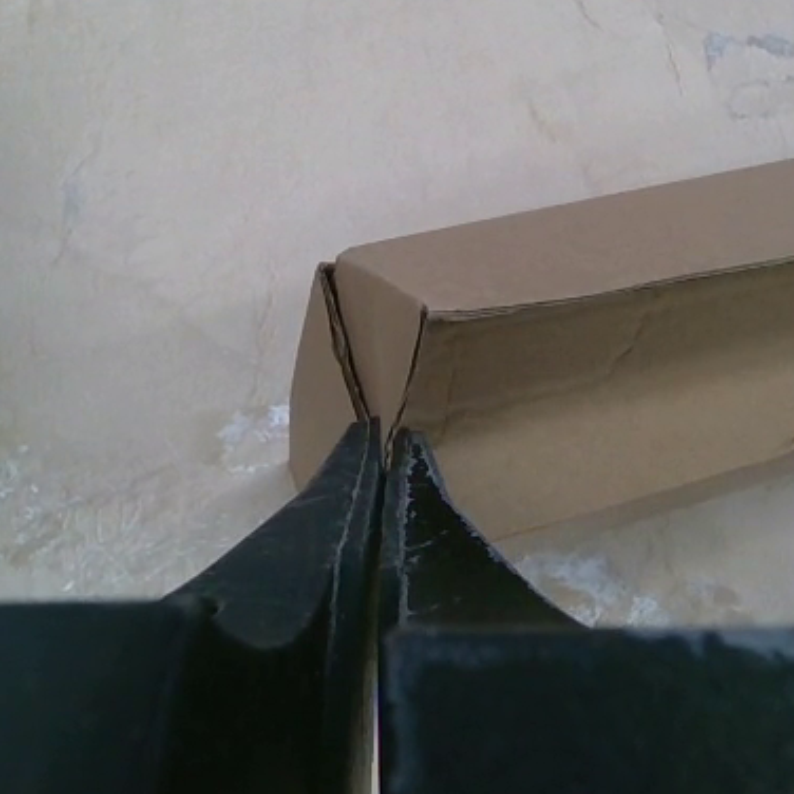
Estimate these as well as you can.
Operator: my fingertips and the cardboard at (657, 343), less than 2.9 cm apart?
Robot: no
